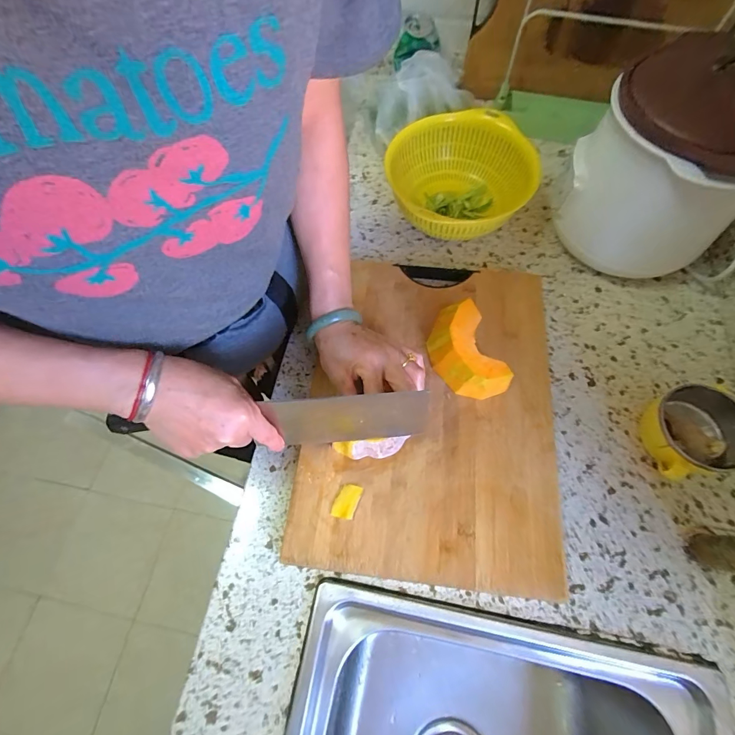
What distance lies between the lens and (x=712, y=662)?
0.372 m

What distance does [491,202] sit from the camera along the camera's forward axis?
0.602 metres

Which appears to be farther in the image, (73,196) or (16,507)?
(16,507)

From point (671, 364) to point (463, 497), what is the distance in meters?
0.337

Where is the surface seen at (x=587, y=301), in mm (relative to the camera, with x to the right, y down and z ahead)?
(312, -94, 540)

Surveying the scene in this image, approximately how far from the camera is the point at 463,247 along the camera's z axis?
1.930 feet

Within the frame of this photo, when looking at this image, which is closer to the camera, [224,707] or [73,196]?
[73,196]

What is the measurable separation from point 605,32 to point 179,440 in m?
0.858

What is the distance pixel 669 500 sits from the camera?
43.6 centimetres

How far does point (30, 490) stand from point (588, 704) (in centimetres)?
154.2

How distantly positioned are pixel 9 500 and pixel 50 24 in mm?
1564

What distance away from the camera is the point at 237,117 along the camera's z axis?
0.211m

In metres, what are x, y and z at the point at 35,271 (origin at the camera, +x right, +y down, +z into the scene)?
(-0.181, -0.052, 0.205)

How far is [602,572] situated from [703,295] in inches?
16.44

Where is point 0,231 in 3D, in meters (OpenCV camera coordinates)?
(-0.179, -0.066, 0.182)

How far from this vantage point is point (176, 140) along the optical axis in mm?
194

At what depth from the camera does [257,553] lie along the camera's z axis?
1.381 feet

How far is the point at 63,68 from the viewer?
152 millimetres

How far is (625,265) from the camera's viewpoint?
513 mm

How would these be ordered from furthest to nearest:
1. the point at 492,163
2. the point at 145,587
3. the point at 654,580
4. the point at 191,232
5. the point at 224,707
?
1. the point at 145,587
2. the point at 492,163
3. the point at 654,580
4. the point at 224,707
5. the point at 191,232

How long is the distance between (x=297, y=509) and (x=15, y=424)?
1.427 metres

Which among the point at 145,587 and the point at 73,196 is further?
the point at 145,587

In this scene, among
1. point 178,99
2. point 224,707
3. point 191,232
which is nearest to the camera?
point 178,99
